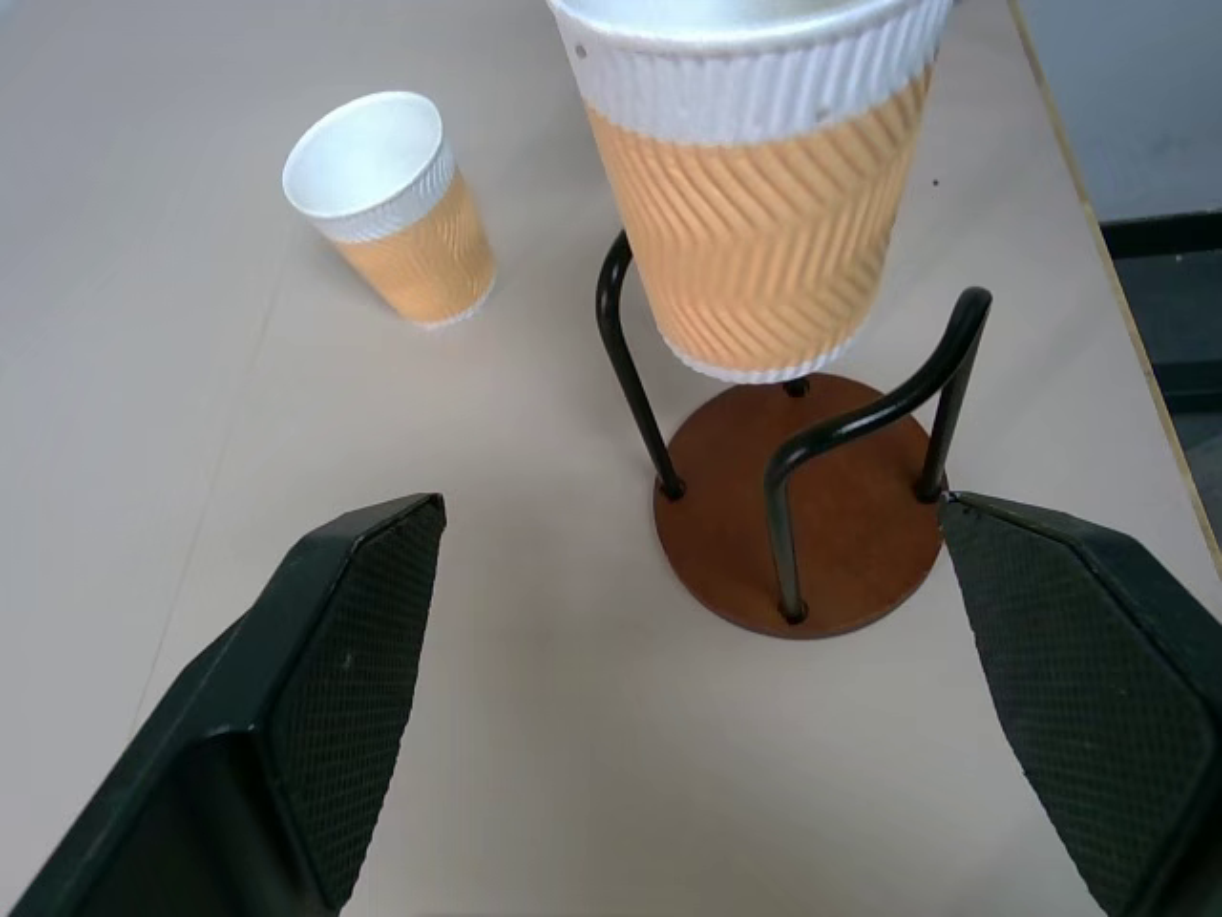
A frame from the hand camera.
longest extent of the cup @ column 371, row 172:
4 inches.
